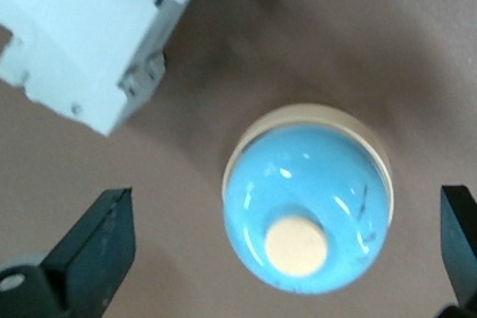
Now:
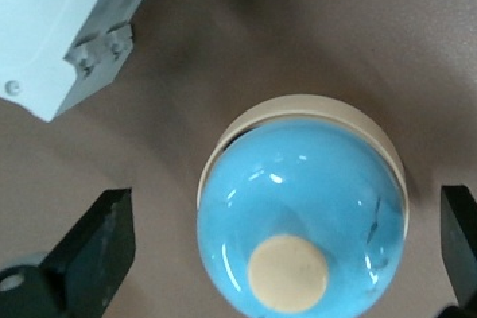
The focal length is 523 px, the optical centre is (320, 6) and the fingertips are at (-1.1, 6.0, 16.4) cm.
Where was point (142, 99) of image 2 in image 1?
[174, 110]
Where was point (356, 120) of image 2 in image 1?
[349, 124]
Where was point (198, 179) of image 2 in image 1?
[222, 175]
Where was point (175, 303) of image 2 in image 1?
[207, 278]
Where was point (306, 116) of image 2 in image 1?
[308, 123]
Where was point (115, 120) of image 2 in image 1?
[154, 127]
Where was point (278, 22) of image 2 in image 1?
[282, 42]
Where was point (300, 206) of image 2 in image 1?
[304, 194]
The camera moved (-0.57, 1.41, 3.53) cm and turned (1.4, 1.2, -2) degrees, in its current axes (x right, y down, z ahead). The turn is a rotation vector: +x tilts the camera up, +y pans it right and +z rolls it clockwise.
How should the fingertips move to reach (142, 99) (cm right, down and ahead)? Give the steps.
In image 1: (174, 110)
Lens distortion: small
Corrected for the turn = (174, 110) rotated by (-1.4, -1.2, 2) degrees = (158, 119)
Shift in y = 119 - 99 = 20 px
Pixels from centre = 119 - 6 = 113 px
Depth = (focal length * move down - pixels from centre * move ahead) / shift = (523 * 1.41 - 113 * 3.53) / 20 = (737.43 - 398.89) / 20 = 338.54 / 20 = 16.9 cm
Right of the camera = (x - centre x) * depth / focal length = (142 - 320) * 16.9 / 523 = -5.8 cm
Down from the camera = (y - centre y) * depth / focal length = (99 - 6) * 16.9 / 523 = 3.0 cm
From the fingertips = (right, down, depth) - fingertips = (-5.8, 3.0, 16.9) - (-1.1, 6.0, 16.4) = (-4.7, -3.0, 0.5) cm
Between the fingers? no
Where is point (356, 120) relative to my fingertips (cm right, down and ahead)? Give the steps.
In image 1: (349, 124)
Lens distortion: small
Corrected for the turn = (349, 124) rotated by (-1.4, -1.2, 2) degrees = (334, 138)
Shift in x = 334 - 356 = -22 px
Pixels from centre = 334 - 320 = 14 px
Depth = (focal length * move right - pixels from centre * move ahead) / shift = (523 * (-0.57) - 14 * 3.53) / (-22) = (-298.11 - 49.42) / (-22) = -347.53 / (-22) = 15.8 cm
Right of the camera = (x - centre x) * depth / focal length = (356 - 320) * 15.8 / 523 = 1.1 cm
Down from the camera = (y - centre y) * depth / focal length = (120 - 6) * 15.8 / 523 = 3.4 cm
From the fingertips = (right, down, depth) - fingertips = (1.1, 3.4, 15.8) - (-1.1, 6.0, 16.4) = (2.2, -2.6, -0.6) cm
Between the fingers? no
